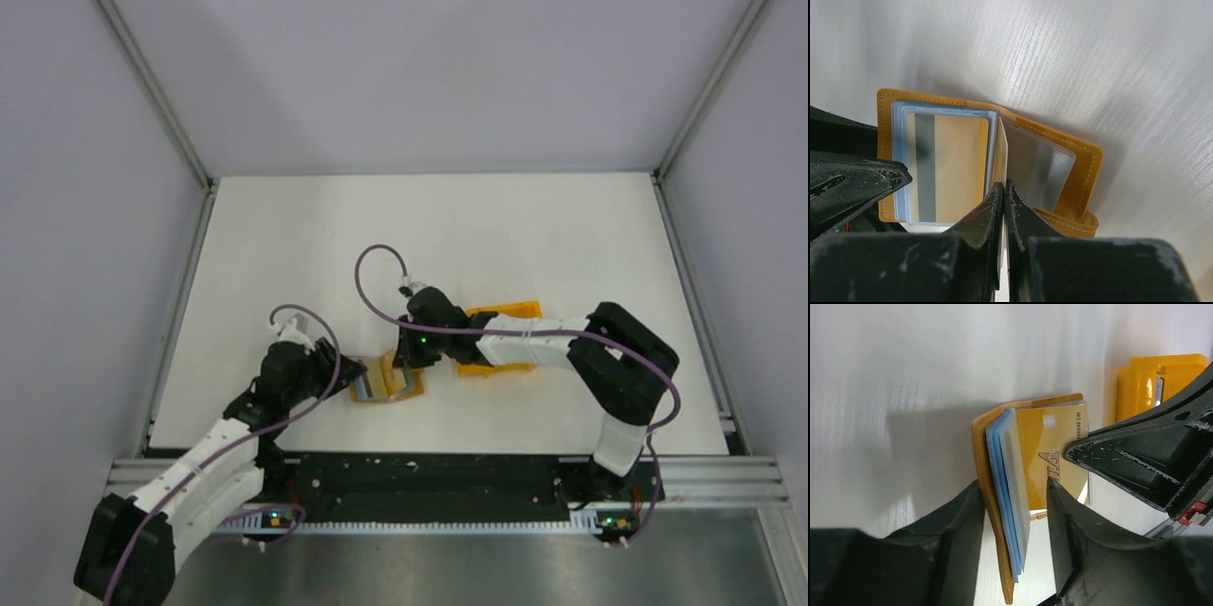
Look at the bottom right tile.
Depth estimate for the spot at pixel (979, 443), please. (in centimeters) 13.2 cm
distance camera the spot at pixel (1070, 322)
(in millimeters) 230 mm
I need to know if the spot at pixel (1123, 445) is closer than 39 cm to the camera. Yes
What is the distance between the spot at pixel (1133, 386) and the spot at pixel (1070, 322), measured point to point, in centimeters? 10.4 cm
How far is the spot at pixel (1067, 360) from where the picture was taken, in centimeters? 23.4 cm
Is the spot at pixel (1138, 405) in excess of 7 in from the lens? Yes
